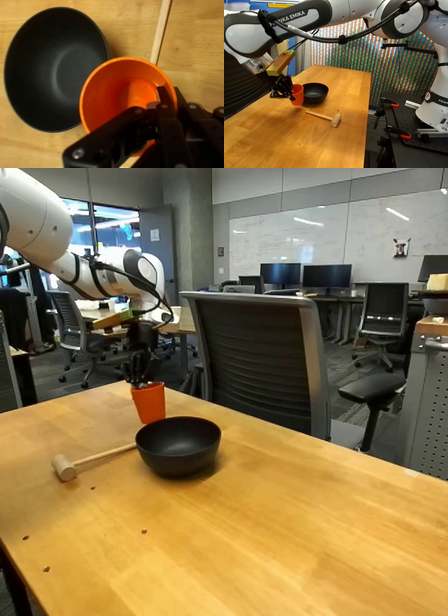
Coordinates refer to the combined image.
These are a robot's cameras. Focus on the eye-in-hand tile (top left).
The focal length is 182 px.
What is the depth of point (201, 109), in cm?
12.5
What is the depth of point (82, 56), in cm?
30.6
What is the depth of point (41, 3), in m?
0.343
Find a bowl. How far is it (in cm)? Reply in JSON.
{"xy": [38, 64], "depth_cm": 30.2}
